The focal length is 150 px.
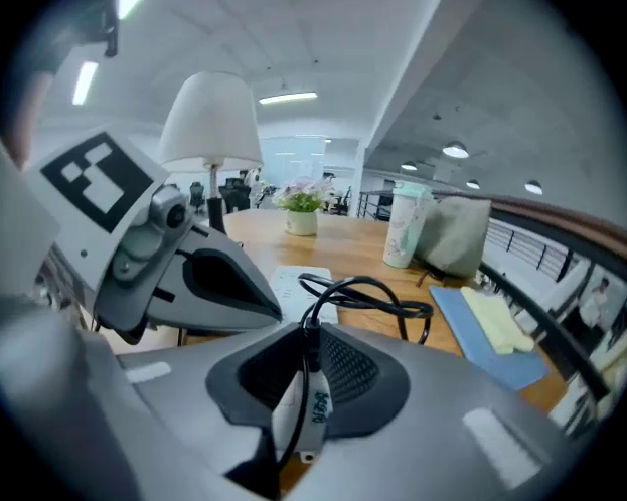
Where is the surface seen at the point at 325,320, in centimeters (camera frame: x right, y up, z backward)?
(1.3, -7.3, -15.0)

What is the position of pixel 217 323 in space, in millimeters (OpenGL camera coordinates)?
(-64, -49, -87)

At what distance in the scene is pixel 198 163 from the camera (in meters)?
0.24

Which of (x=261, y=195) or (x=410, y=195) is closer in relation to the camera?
(x=410, y=195)

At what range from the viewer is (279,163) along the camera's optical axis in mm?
3858

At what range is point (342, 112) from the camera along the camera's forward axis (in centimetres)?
296.2

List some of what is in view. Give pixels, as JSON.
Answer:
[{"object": "black cable", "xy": [366, 294]}]

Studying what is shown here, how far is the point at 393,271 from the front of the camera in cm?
31.8

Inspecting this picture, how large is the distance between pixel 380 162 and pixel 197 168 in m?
5.99

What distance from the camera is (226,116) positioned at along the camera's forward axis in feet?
0.54

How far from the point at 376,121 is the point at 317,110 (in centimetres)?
181.0

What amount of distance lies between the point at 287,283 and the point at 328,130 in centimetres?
443.6

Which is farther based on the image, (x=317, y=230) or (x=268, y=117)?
(x=268, y=117)

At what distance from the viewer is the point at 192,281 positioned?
89mm

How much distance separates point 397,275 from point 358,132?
4.28 m

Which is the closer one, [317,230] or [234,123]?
[234,123]

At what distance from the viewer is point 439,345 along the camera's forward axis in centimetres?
14.0

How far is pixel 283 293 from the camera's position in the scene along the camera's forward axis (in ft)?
0.61
